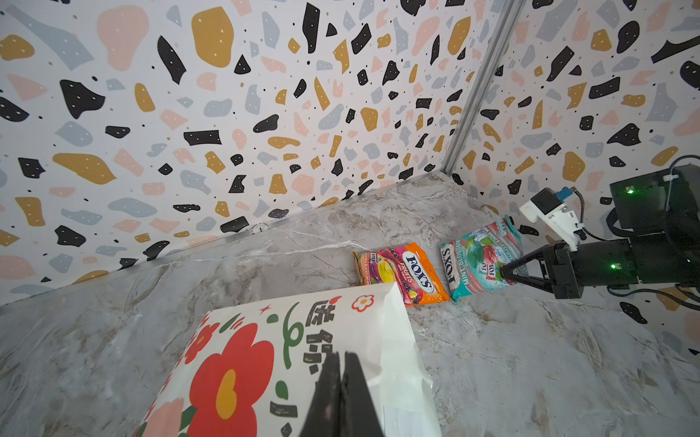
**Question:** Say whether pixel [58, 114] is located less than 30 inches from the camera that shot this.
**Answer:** yep

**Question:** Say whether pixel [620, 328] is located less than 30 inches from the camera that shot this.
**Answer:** yep

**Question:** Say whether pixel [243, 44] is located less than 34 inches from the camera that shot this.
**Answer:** yep

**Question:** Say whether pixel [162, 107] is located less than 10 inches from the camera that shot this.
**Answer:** nope

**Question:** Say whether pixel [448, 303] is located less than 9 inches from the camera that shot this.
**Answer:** nope

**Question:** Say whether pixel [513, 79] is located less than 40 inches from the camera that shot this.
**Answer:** yep

